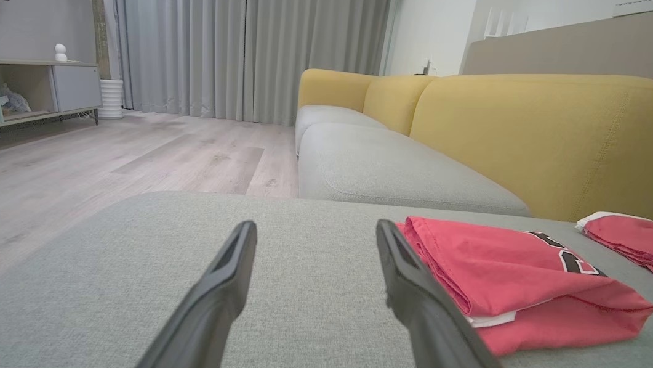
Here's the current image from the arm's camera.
What is the depth value of the spot at pixel (488, 242)?
Around 0.31 metres

Is the spot at pixel (132, 97) nearer to the camera than the spot at pixel (352, 285), or the other way round?
The spot at pixel (352, 285)

Could you estimate how far the spot at pixel (16, 55) is from the camera?
Around 1.93 metres

Find the distance between the spot at pixel (532, 34) and the camera.
Around 1.32 metres

what is distance between the spot at pixel (532, 34) and the spot at pixel (132, 97)
Around 3.72 metres

Check if the spot at pixel (600, 220) is closer to camera than the spot at pixel (519, 31).
Yes

